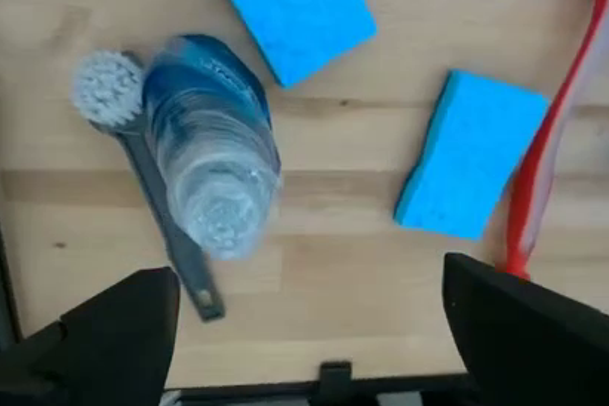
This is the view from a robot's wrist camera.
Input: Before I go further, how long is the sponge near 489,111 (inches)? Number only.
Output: 4.1
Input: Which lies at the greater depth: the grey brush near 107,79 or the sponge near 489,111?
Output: sponge
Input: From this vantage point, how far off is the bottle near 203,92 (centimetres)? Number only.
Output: 18.0
